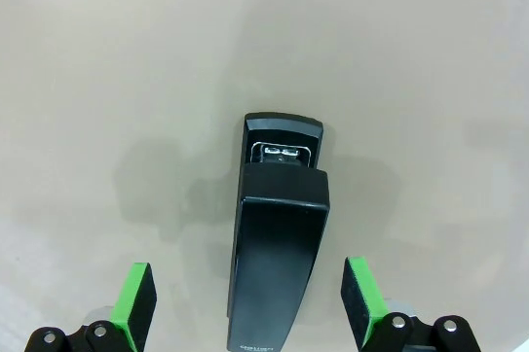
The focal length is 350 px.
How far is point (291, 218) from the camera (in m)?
0.106
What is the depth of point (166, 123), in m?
0.149
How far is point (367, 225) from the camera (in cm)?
16.6
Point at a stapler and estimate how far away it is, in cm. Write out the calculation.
Pixel: (278, 254)
Endpoints: (234, 231), (321, 239)
Span in pixels = √((321 - 234)² + (239 - 231)²) = 87 px
Real span ≈ 2.8 cm
Distance from the camera = focal length × real span / span in pixels = 350 × 2.8 / 87 = 11.3 cm
